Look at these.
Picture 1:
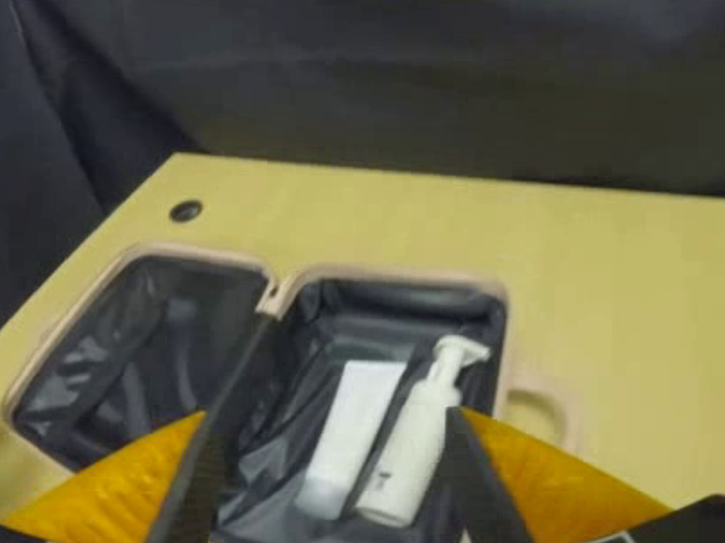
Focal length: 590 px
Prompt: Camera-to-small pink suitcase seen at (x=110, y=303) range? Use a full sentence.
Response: The estimated depth of the small pink suitcase seen at (x=110, y=303) from the camera is 25.6 inches.

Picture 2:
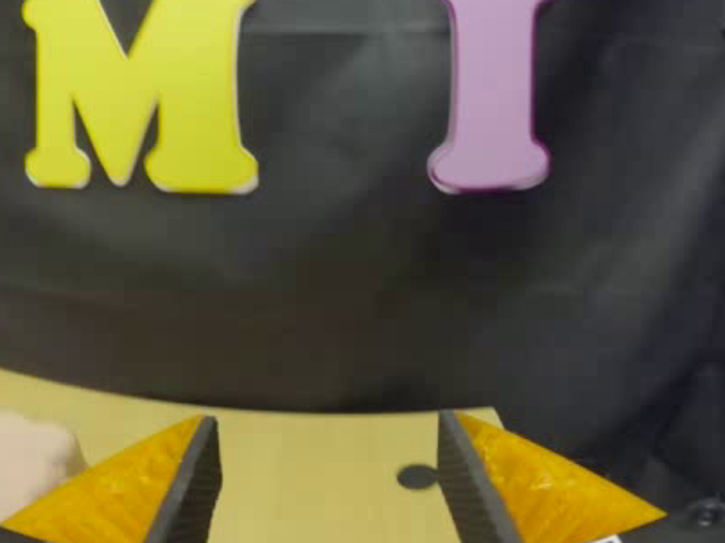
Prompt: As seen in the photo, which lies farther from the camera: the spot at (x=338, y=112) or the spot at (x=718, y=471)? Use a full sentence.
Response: Comparing the spot at (x=718, y=471) and the spot at (x=338, y=112), the more distant object is the spot at (x=718, y=471).

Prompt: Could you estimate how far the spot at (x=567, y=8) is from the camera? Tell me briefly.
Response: The camera depth at the spot at (x=567, y=8) is 24.6 inches.

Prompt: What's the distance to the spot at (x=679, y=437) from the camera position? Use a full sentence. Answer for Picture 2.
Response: The range from the camera to the spot at (x=679, y=437) is 36.2 inches.

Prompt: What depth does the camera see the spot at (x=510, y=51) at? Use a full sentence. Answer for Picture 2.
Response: Looking through the camera, the spot at (x=510, y=51) is about 24.6 inches away.

